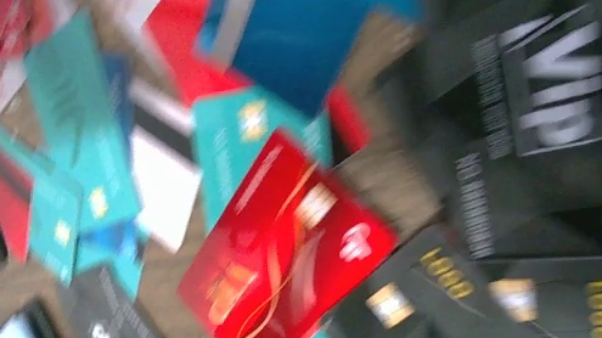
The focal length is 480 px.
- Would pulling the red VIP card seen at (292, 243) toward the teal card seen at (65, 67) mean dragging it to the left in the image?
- yes
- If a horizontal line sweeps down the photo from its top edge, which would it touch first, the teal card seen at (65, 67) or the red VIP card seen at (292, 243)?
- the teal card
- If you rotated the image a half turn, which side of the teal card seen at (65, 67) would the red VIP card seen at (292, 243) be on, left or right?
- left
